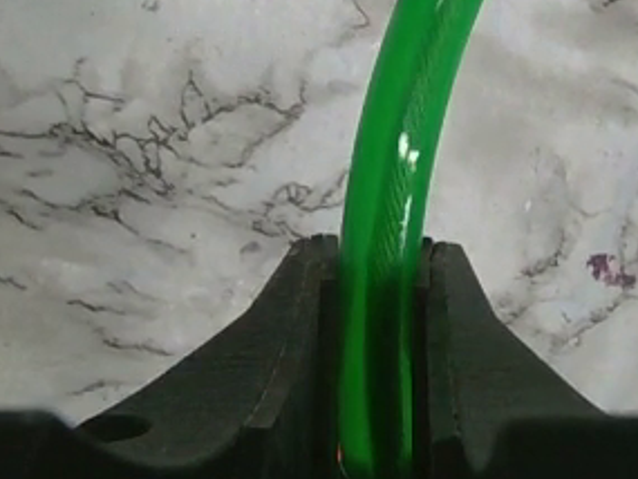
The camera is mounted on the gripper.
quick check: point [388, 233] or point [522, 128] closer to cam? point [388, 233]
quick check: point [493, 238] or point [139, 155] closer to cam? point [139, 155]
What's the camera's distance to point [126, 218]? [cm] around 21.0 cm
Distance of point [466, 86] from the lens? [cm] around 23.9 cm
Work out how far point [207, 166] is from the camera's viewpoint. [cm] around 21.5 cm
Can you estimate how far point [522, 128] is from point [207, 166]? [cm] around 9.5 cm
distance point [126, 218] and point [388, 233]
[cm] around 10.3 cm
Estimate, in the real 3D scene, the distance from point [139, 155] to point [466, 86]. [cm] around 9.1 cm
